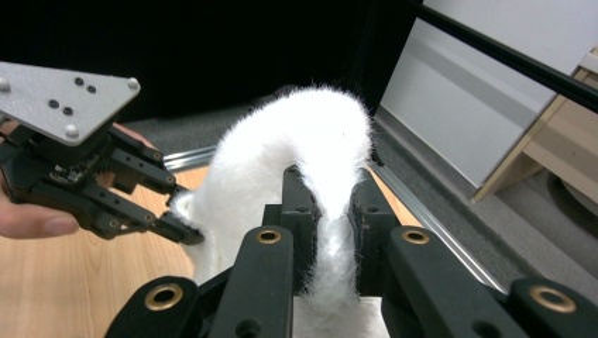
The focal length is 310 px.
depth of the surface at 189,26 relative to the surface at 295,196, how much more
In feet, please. How much farther the surface at 189,26 is than the surface at 295,196 from the camera: 3.7 feet.
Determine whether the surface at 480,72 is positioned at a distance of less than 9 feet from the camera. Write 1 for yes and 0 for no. 1
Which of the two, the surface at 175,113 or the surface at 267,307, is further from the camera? Of the surface at 175,113 and the surface at 267,307, the one farther from the camera is the surface at 175,113.
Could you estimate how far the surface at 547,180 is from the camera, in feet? The surface at 547,180 lies at roughly 5.3 feet from the camera.
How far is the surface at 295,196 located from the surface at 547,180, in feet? As the crow flies, the surface at 295,196 to the surface at 547,180 is 6.6 feet.
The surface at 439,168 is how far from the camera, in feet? The range from the camera to the surface at 439,168 is 5.0 feet.
